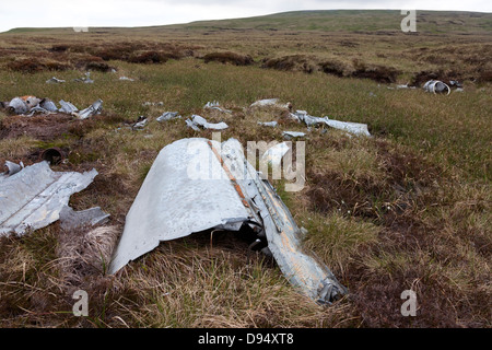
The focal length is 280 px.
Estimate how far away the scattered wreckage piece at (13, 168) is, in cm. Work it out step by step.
Opposite edges: (5, 166), (24, 166)
Real size ≈ 27.1 cm
Apparent size = 24 − 5 = 19 px
Depth = focal length × real size / apparent size = 280 × 27.1 / 19 = 399.4 cm
